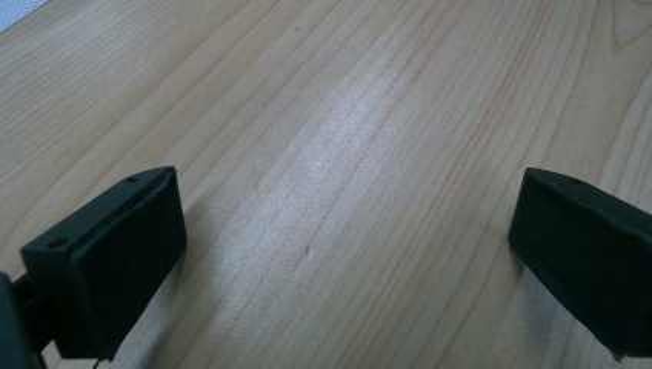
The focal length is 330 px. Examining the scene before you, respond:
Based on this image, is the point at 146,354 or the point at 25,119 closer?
the point at 146,354

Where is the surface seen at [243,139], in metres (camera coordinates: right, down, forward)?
(-0.027, -0.015, 0.110)

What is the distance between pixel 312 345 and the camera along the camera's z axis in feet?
0.287

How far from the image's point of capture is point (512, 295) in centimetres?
9.3

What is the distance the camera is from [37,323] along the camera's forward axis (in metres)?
0.055

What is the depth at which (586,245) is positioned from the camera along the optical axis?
0.066 meters

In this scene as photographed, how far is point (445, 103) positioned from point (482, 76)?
0.065ft

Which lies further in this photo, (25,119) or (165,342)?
(25,119)

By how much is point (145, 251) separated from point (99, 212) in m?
0.012

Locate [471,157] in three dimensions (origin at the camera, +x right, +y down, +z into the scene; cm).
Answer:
(4.8, -0.9, 10.9)

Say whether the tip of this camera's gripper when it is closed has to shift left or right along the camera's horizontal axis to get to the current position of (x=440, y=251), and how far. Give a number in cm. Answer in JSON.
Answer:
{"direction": "right", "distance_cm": 2.4}

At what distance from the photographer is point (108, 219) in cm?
6.2

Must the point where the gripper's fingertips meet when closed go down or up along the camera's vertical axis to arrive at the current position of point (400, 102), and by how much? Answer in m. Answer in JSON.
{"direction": "up", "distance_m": 0.031}

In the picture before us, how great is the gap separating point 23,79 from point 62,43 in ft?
0.061

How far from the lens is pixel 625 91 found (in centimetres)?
12.0

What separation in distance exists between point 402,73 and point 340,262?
0.236ft

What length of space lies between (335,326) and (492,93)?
96mm

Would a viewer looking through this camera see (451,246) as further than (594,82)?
No

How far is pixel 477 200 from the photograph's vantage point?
0.340 ft

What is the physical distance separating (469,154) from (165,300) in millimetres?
102

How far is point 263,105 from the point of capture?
115 mm

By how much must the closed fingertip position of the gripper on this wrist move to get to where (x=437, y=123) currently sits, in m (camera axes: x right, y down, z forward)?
(0.028, -0.023, 0.002)

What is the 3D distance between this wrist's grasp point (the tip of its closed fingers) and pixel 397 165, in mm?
16

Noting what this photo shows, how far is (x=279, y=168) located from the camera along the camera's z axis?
0.107 meters

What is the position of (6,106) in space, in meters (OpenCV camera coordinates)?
(-0.109, -0.027, 0.113)
